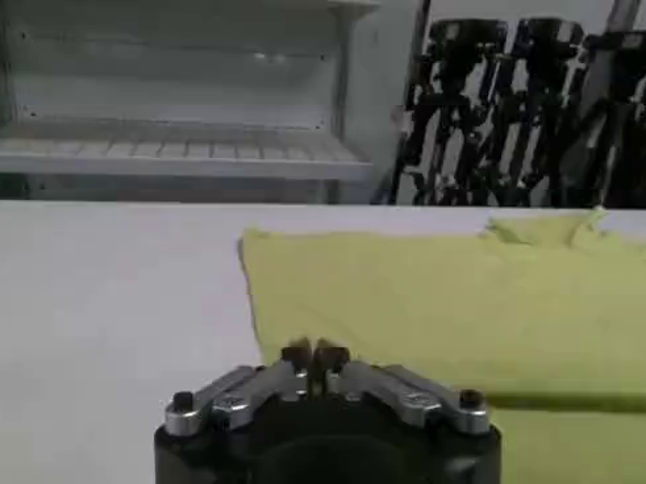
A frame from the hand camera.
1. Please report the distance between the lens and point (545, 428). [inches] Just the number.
9.4
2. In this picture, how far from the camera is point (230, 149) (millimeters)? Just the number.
1005
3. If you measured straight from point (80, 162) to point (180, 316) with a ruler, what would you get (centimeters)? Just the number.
70.8
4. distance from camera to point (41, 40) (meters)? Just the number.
1.041
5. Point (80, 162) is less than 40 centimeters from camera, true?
no
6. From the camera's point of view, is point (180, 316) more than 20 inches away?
no
